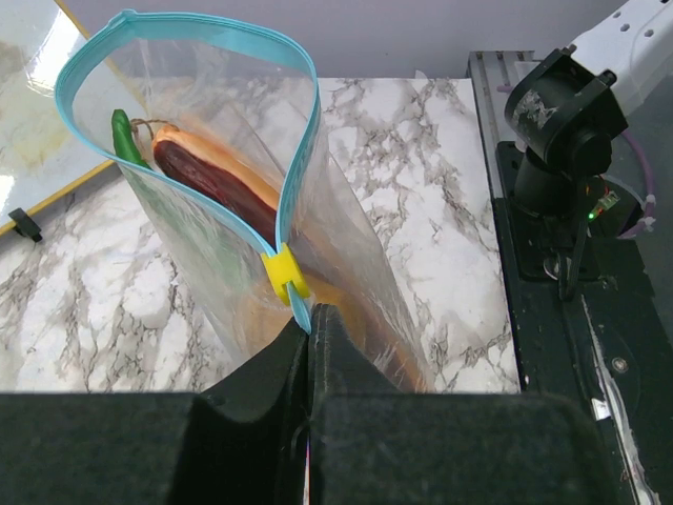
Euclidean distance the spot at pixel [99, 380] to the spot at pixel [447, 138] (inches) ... 17.8
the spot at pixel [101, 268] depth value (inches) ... 17.8
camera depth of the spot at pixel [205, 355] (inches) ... 15.2
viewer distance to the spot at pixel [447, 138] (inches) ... 21.9
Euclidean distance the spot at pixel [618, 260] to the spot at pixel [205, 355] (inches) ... 15.1
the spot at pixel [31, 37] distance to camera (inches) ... 19.5
